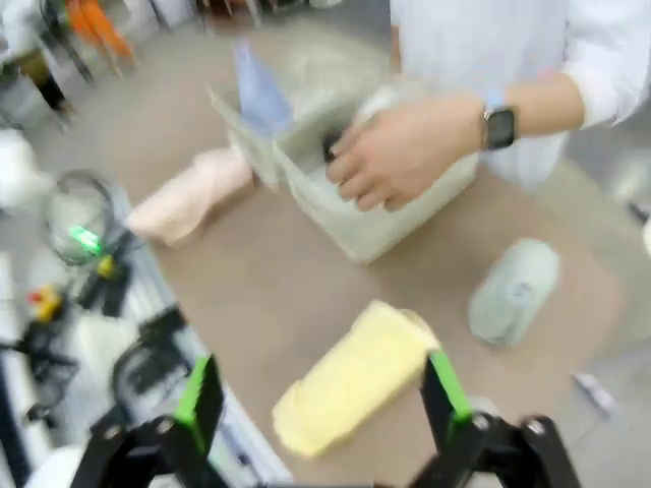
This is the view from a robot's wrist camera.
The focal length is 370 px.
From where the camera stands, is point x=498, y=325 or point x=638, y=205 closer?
That's point x=498, y=325.

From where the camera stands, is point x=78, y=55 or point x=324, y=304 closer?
That's point x=324, y=304.

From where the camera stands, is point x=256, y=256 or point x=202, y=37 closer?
That's point x=256, y=256.

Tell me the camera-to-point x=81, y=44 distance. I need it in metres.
Point x=81, y=44 sits about 2.74 m away.

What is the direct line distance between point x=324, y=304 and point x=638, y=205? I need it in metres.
It comes to 1.89 m.

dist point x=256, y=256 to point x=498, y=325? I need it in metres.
Just about 0.40 m.

